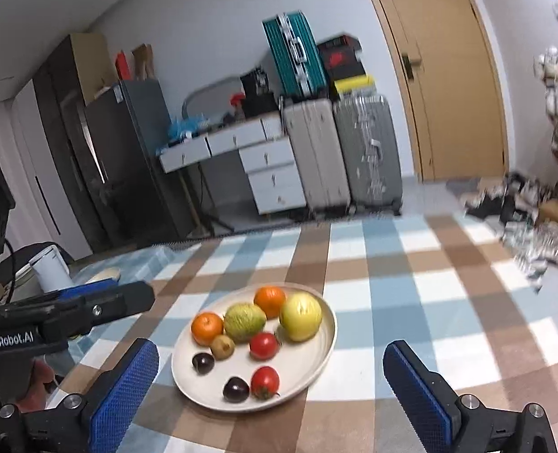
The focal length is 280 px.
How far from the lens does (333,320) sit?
0.275m

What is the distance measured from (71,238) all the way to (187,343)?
3.285m

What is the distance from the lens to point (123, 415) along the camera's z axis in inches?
2.46

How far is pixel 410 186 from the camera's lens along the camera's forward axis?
2.047 m

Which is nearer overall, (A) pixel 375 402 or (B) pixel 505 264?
(A) pixel 375 402

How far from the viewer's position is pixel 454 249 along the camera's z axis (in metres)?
0.377

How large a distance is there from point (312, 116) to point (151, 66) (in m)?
1.657

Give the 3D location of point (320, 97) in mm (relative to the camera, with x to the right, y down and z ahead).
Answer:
(267, -833, 1608)

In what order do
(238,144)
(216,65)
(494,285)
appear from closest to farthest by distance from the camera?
(494,285)
(238,144)
(216,65)

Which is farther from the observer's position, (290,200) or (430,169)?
(430,169)

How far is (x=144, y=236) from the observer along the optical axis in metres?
2.231

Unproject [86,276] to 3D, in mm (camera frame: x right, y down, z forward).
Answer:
(-888, 198, 1020)

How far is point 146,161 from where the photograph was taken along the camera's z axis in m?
1.902

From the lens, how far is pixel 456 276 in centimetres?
31.8

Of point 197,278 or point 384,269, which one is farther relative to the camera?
point 197,278

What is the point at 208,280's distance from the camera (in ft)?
1.612

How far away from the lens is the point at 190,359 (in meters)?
0.294

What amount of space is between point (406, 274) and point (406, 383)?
309 mm

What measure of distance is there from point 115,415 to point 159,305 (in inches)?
17.14

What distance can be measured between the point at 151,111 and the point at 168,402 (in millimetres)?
2306

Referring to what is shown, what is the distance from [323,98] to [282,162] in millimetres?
509

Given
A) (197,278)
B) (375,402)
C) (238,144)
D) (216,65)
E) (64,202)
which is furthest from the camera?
(64,202)

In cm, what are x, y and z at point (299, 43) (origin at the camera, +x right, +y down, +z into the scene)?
(13.4, -116.5, 144.7)
